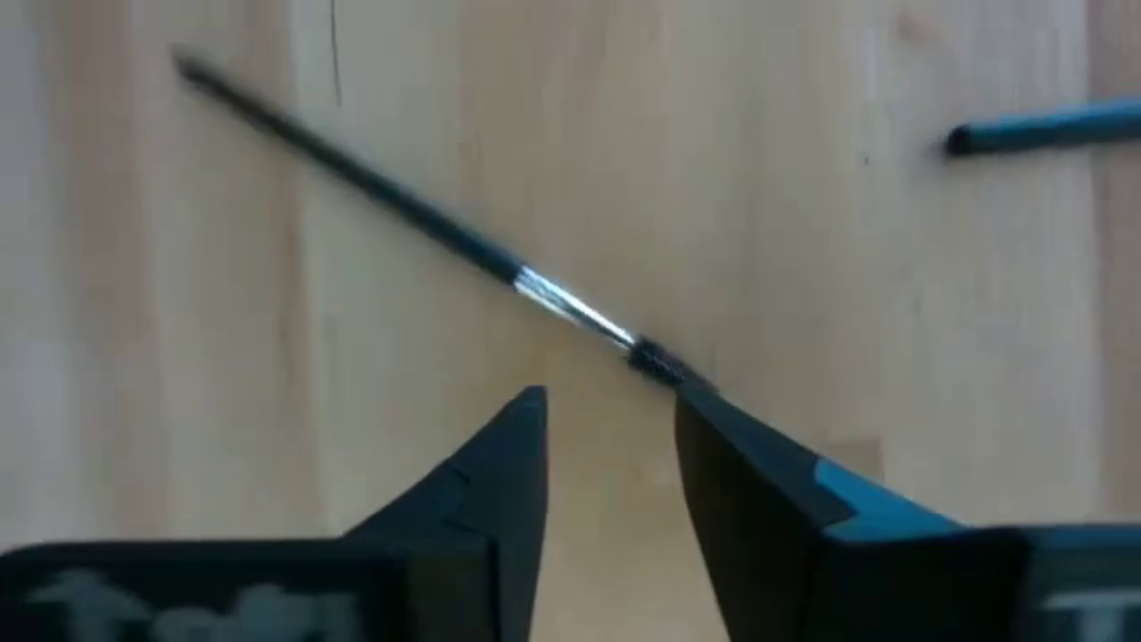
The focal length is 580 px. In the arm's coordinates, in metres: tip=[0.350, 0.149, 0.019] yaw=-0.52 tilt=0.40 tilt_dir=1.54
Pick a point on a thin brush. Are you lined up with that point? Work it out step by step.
Thin brush: at (651, 359)
Where the gripper would land: (633, 395)
Gap right in the image ≈ 0.004 m
Gap up in the image ≈ 0.009 m
Image right, in the arm's axes = (cos(yaw), sin(yaw)) = (cos(-0.52), sin(-0.52)) = (0.868, -0.497)
Image up, in the arm's axes = (-sin(yaw), cos(yaw)) = (0.497, 0.868)
Move = gap right × image right + gap up × image up = 0.004 × (0.868, -0.497) + 0.009 × (0.497, 0.868) = (0.008, 0.006) m
New position = tip + move = (0.350, 0.149) + (0.008, 0.006) = (0.358, 0.155) m
Distance to move = √(0.008² + 0.006²) = 0.010 m
Lined up (within 0.02 m)? 0.010 < 0.02, so yes
